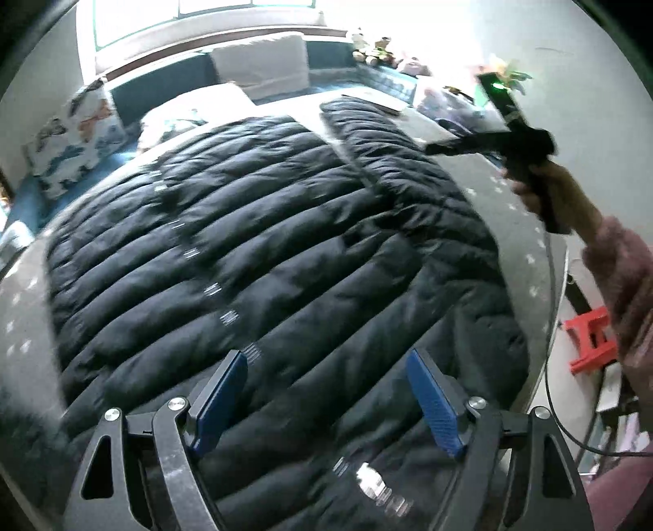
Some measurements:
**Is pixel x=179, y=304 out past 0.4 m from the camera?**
No.

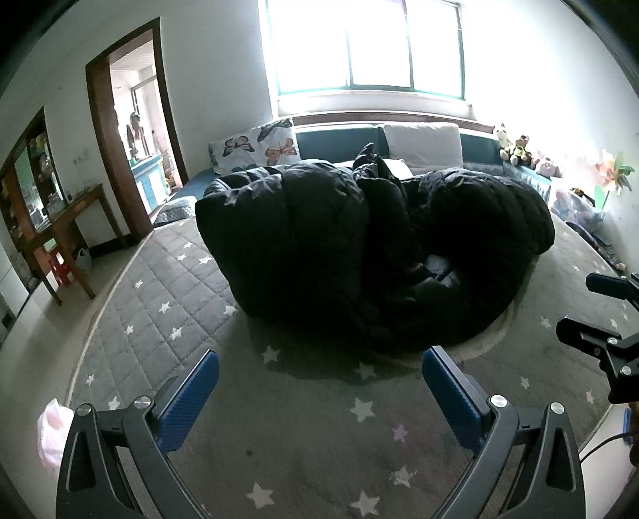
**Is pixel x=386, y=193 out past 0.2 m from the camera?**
Yes.

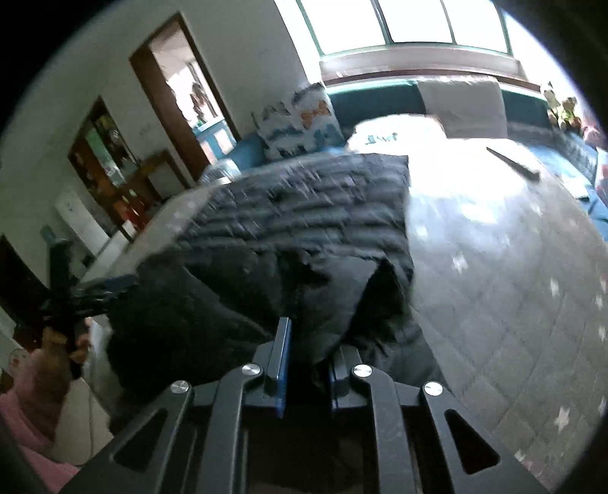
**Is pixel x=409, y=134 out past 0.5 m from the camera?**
Yes.

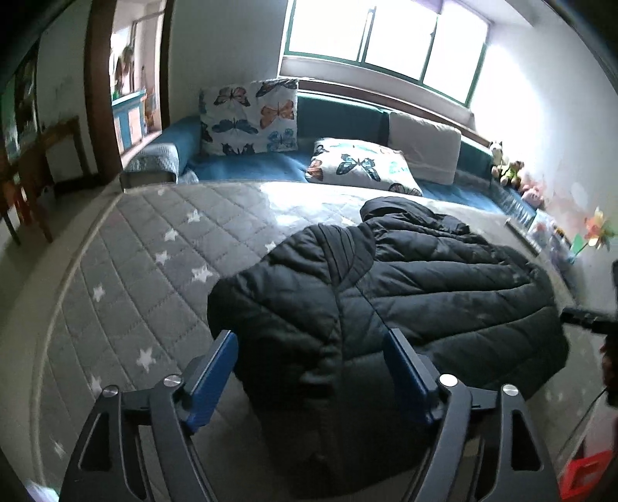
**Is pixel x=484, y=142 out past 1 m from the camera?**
Yes.

